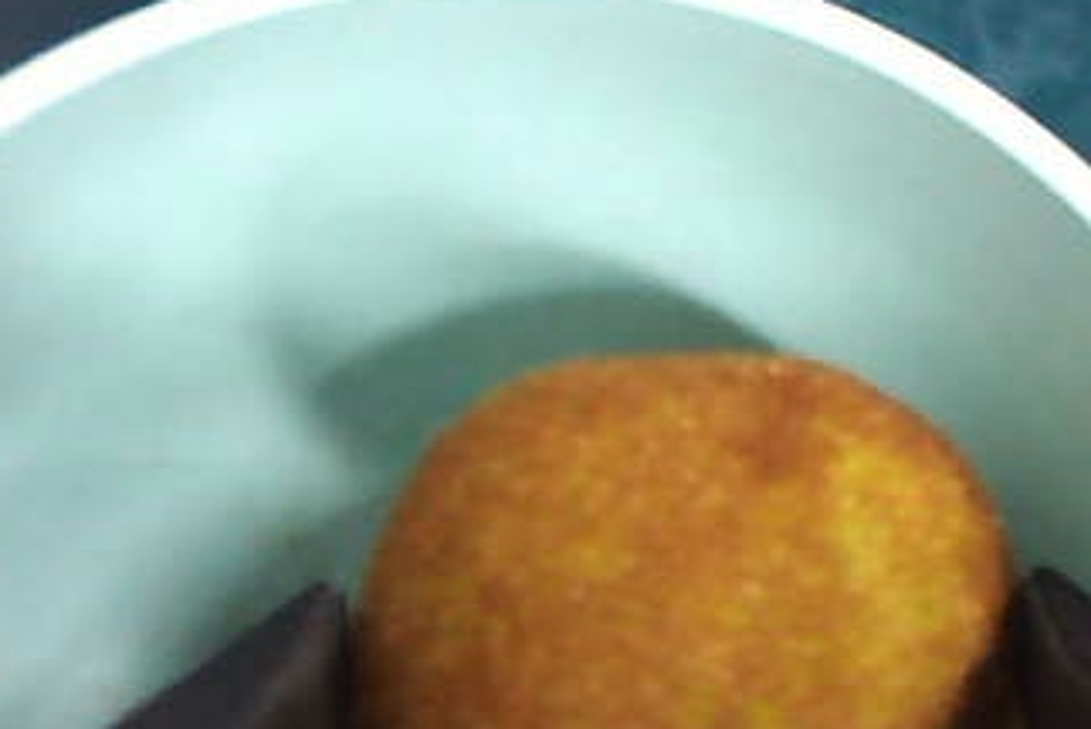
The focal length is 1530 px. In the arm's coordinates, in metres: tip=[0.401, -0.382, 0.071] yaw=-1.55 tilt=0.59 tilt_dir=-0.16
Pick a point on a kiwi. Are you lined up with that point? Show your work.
Kiwi: pixel (662, 713)
Spot straight below the gripper: (698, 622)
Error right in the image: about -0.004 m
Error up in the image: about -0.006 m
Image right, in the arm's axes = (cos(yaw), sin(yaw)) = (cos(-1.55), sin(-1.55)) = (0.021, -1.000)
Image up, in the arm's axes = (-sin(yaw), cos(yaw)) = (1.000, 0.021)
Move = error right * image right + error up * image up = -0.004 * (0.021, -1.000) + (-0.006) * (1.000, 0.021) = (-0.006, 0.004) m
New position = tip + move = (0.401, -0.382) + (-0.006, 0.004) = (0.395, -0.378) m
Distance to move = sqrt((-0.006)^2 + 0.004^2) = 0.007 m
Lined up (within 0.02 m)? 0.007 < 0.02, so yes
